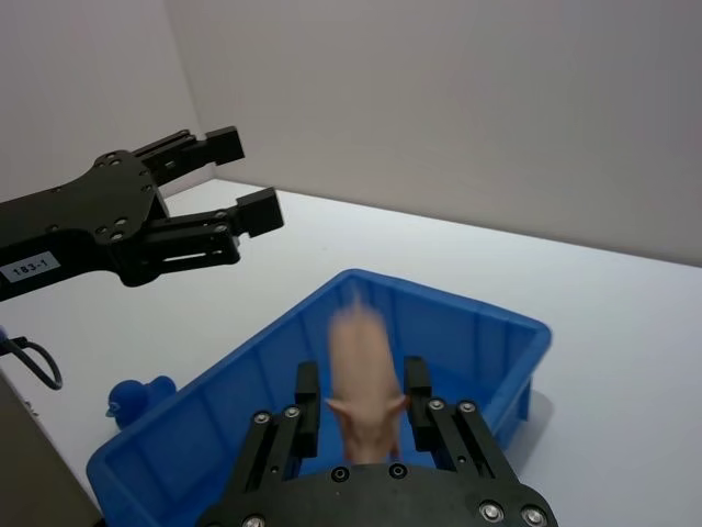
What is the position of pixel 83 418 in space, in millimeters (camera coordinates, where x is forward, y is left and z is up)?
(373, 231, -135)

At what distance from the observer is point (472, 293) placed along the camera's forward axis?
1.436 feet

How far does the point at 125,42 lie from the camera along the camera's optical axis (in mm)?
698

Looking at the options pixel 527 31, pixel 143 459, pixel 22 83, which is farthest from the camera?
pixel 22 83

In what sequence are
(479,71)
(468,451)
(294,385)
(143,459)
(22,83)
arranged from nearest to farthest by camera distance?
(468,451)
(143,459)
(294,385)
(479,71)
(22,83)

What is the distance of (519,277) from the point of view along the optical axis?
0.448 m

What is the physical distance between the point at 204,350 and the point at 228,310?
6.3 centimetres

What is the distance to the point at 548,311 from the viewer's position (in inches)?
15.66

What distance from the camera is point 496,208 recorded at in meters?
0.536

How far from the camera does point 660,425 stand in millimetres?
285

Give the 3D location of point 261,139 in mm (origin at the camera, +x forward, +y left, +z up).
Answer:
(747, 152, 215)

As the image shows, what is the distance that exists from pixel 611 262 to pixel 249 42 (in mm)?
578

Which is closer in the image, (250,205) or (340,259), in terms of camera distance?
(250,205)

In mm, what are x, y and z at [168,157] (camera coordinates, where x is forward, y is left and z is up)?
(238, 100, 59)

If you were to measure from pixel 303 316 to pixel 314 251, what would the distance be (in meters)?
0.231

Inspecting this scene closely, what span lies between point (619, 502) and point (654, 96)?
34.4cm

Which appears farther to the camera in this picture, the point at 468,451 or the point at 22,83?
the point at 22,83

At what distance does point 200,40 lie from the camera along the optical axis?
28.22 inches

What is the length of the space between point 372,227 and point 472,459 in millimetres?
480

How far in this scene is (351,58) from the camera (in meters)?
0.555

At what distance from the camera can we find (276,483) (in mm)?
108

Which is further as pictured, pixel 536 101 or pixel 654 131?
pixel 536 101

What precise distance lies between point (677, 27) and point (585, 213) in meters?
0.182
